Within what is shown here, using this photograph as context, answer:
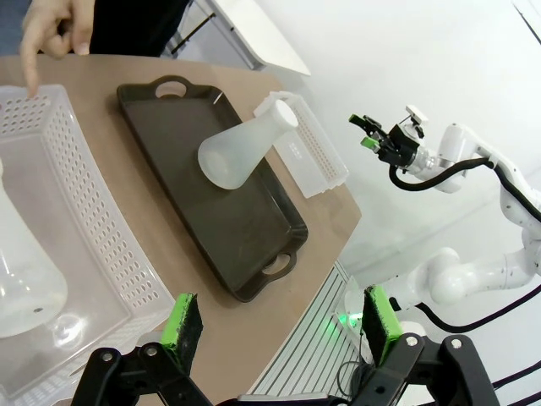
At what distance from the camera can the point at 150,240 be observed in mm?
380

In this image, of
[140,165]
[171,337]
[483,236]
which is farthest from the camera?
[483,236]

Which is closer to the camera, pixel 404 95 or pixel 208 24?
pixel 404 95

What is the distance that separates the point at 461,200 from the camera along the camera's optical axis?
148.4 cm

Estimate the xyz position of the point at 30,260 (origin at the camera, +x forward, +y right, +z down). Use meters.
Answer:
(0.190, -0.191, 0.042)

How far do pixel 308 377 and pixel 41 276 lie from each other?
2.175 ft

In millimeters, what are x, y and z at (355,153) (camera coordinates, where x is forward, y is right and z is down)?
(1641, 475, -300)

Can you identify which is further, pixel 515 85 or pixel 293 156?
pixel 515 85

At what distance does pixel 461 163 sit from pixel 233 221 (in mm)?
552

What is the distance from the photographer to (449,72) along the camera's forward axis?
4.161 feet

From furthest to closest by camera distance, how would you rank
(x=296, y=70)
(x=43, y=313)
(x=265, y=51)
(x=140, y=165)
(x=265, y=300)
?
1. (x=296, y=70)
2. (x=265, y=51)
3. (x=265, y=300)
4. (x=140, y=165)
5. (x=43, y=313)

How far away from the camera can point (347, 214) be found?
951mm

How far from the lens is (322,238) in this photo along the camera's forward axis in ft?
2.446

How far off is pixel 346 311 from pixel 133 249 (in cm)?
81.4

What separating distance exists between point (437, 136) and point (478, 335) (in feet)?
4.061

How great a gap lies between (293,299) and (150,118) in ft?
1.344

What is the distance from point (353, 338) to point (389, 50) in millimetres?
1354

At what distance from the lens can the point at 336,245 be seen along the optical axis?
0.793m

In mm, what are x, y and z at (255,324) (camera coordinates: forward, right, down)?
(454, -22, 181)

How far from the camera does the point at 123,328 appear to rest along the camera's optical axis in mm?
289

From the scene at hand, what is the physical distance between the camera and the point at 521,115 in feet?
3.799

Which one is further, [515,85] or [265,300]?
[515,85]

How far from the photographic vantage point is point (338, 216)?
34.69 inches
